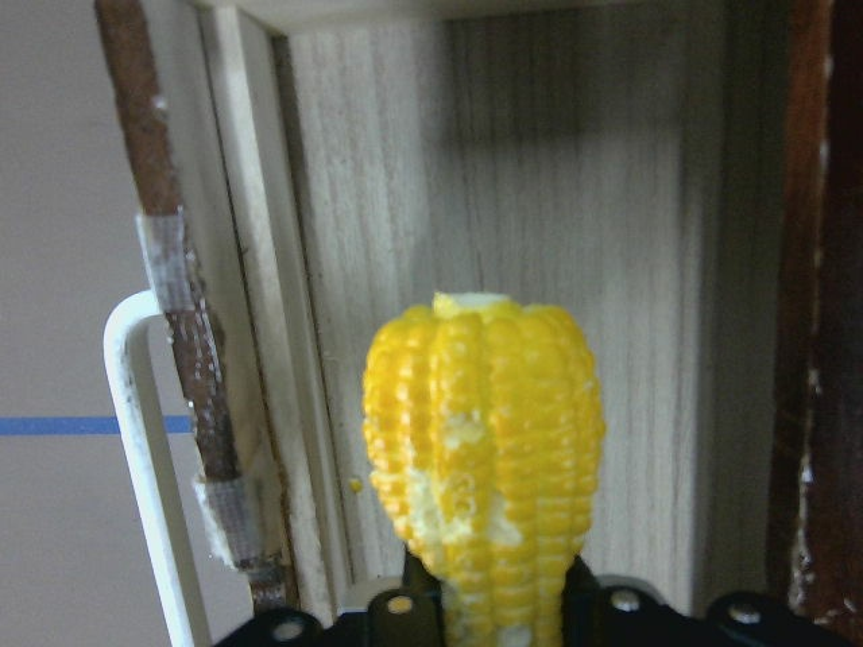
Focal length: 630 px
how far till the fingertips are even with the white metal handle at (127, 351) 0.019 m
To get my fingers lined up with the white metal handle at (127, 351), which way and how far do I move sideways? 0.098 m to the left
